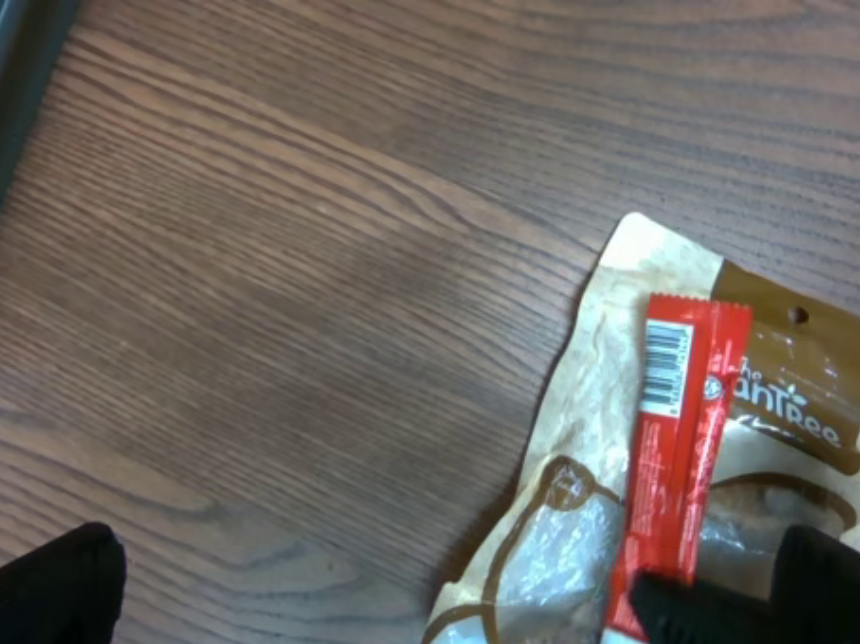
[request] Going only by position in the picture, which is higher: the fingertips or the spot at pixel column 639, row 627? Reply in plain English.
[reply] In the picture, the fingertips appear higher than the spot at pixel column 639, row 627.
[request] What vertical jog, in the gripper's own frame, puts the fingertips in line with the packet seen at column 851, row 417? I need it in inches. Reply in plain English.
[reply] The up/down move of the end effector in its own frame that lines it up with the packet seen at column 851, row 417 is 2.1 inches down.
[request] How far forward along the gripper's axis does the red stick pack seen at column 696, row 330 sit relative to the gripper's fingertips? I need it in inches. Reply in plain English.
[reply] The fingertips would draw even with the red stick pack seen at column 696, row 330 after a forward move of 5.0 inches.
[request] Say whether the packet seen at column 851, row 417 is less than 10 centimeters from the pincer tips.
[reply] nope
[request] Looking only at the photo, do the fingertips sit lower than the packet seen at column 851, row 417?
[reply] Yep.
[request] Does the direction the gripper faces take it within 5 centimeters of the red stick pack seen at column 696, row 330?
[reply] nope
